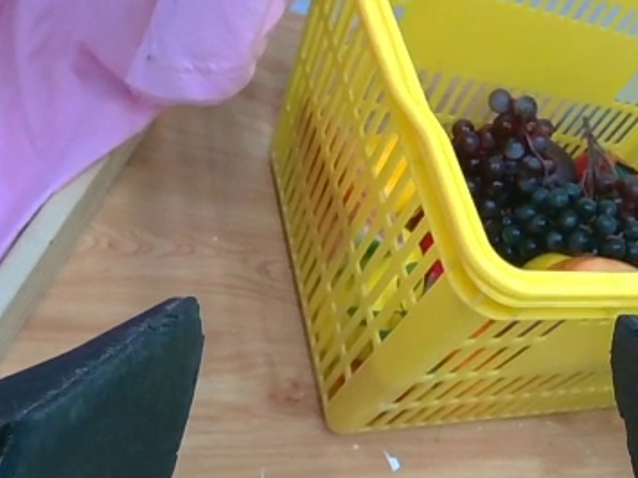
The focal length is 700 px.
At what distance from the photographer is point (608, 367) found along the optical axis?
17.36 inches

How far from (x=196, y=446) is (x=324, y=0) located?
0.295m

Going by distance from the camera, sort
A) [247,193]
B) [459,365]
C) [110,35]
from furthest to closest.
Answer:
[247,193] > [110,35] > [459,365]

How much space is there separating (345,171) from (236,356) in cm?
15.0

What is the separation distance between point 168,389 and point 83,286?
36.3cm

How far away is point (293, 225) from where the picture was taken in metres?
0.536

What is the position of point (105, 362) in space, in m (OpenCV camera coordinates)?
(-0.032, 0.019, 0.112)

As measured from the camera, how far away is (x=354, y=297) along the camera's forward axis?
420 millimetres

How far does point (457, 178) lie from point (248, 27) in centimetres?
13.6

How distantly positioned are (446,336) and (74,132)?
300 mm

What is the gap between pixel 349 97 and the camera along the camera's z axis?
422mm

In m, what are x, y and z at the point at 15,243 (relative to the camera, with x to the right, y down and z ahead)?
(-0.174, 0.003, 0.429)

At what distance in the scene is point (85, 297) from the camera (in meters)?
0.473

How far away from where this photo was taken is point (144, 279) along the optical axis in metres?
0.497

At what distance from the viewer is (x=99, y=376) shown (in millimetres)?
107

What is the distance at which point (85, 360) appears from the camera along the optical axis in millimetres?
112

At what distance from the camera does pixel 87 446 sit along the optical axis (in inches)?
4.10

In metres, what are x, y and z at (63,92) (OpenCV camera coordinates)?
(-0.176, -0.102, 0.511)

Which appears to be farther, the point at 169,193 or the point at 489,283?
the point at 169,193

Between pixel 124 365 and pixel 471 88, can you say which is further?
pixel 471 88

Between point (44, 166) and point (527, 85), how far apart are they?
393mm

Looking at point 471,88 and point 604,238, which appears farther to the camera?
point 471,88

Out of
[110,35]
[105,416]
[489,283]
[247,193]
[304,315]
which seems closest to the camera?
[105,416]
